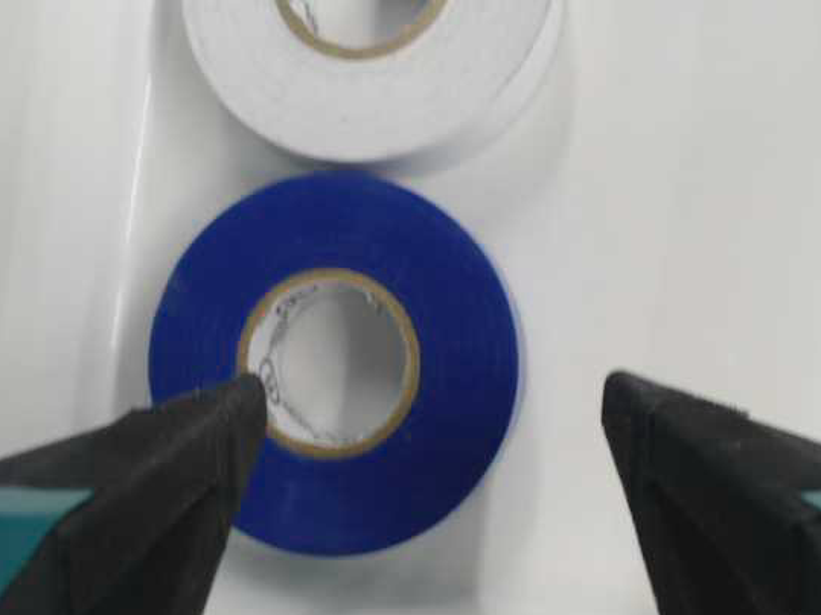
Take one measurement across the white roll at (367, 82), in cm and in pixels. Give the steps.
Actual span ≈ 6.6 cm
Opposite edges: (207, 82), (539, 82)
Span in pixels = 539 − 207 = 332 px
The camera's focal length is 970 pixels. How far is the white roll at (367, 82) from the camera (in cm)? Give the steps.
Depth = focal length × actual span ÷ span in pixels = 970 × 6.6 ÷ 332 = 19.3 cm
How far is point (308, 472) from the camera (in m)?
0.19
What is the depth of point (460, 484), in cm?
18.7
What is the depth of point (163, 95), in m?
0.21
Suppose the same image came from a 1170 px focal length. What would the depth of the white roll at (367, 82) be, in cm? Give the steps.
Depth = focal length × actual span ÷ span in pixels = 1170 × 6.6 ÷ 332 = 23.3 cm
